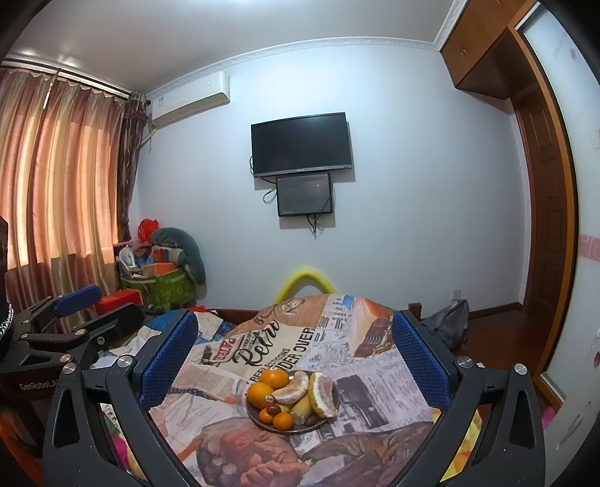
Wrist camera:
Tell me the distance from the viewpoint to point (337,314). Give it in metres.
0.836 m or so.
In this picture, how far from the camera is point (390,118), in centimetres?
Its depth is about 147.4 cm.
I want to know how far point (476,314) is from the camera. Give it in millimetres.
It's about 1547 mm away.
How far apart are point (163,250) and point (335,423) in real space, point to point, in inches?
It comes to 72.4 in.
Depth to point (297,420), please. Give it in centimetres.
Depth: 34.7 cm.
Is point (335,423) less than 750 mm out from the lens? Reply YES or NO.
YES
